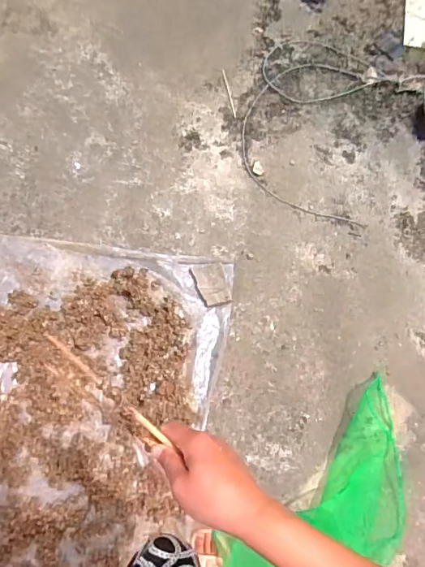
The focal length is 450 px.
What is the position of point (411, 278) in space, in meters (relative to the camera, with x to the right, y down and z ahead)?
(0.691, -0.018, 1.572)

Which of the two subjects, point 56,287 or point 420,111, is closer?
point 56,287

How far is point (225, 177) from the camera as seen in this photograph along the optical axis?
5.401 feet

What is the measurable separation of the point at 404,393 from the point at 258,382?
1.552 feet

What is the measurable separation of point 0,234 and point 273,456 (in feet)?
3.718

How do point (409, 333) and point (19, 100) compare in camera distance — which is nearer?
point (409, 333)

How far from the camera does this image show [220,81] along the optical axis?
71.86 inches

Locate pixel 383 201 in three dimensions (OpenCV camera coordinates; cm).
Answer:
(63.2, -30.2, 167.9)

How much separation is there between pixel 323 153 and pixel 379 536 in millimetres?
1292

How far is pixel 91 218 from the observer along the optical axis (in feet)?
5.102

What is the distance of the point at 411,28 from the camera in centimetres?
209.0

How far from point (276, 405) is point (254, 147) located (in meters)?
0.944

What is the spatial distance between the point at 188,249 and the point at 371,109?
99.3 cm

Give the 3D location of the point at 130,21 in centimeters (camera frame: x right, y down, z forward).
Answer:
(-35.1, -111.4, 193.2)

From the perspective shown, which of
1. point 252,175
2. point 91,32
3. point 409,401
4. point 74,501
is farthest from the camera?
point 91,32

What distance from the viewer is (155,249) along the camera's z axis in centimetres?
151.5

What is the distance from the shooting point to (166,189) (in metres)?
1.605

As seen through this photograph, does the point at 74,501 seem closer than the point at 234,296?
Yes

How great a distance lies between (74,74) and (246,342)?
1.250m

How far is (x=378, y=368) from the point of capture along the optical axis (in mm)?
1458

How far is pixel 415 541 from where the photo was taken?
1.308 meters

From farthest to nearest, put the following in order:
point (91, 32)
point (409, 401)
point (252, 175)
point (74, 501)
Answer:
point (91, 32), point (252, 175), point (409, 401), point (74, 501)

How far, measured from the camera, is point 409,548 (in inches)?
51.17
